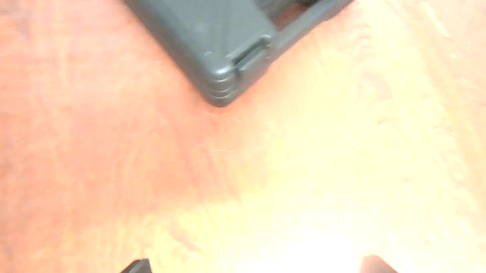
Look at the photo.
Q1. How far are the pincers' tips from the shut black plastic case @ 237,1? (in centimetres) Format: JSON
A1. {"result_cm": 17.5}

